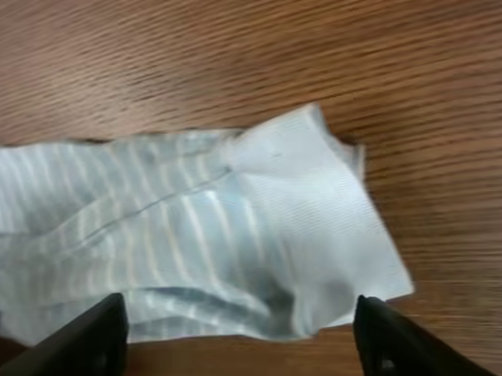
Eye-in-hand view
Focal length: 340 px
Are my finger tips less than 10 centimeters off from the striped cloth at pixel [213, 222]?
yes
